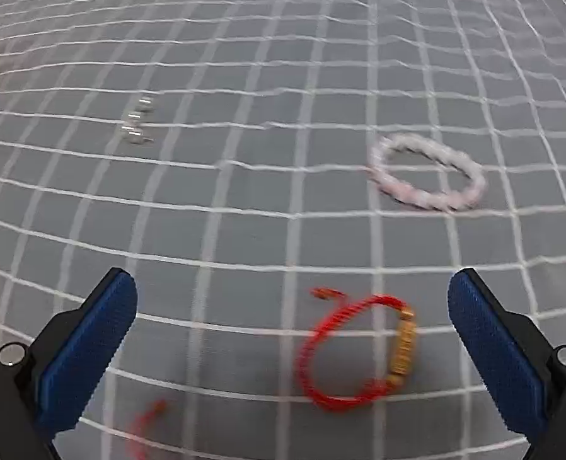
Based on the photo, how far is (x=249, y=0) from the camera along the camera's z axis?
36.5cm

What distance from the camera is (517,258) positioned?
21.5 centimetres

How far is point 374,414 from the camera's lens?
18.6 cm

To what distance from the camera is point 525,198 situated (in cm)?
23.2

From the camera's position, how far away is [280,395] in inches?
7.61

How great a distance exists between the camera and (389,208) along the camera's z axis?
236 mm

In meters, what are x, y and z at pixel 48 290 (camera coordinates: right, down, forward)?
(-0.155, 0.046, 0.223)

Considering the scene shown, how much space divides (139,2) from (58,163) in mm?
247

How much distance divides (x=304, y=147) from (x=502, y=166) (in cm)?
14.6

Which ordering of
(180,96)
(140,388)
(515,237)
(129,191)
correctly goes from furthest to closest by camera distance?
(180,96) > (129,191) > (515,237) > (140,388)

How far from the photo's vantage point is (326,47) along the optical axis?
31.8 centimetres

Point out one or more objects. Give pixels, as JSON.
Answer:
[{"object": "red cord bracelets", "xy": [353, 352]}]

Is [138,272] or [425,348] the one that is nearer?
[425,348]

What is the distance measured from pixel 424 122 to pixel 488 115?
0.06m

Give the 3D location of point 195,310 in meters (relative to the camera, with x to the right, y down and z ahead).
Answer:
(-0.049, 0.047, 0.215)

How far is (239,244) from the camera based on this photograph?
0.23 m

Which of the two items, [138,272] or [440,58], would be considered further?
[440,58]

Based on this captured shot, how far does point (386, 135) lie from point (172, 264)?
0.17 meters
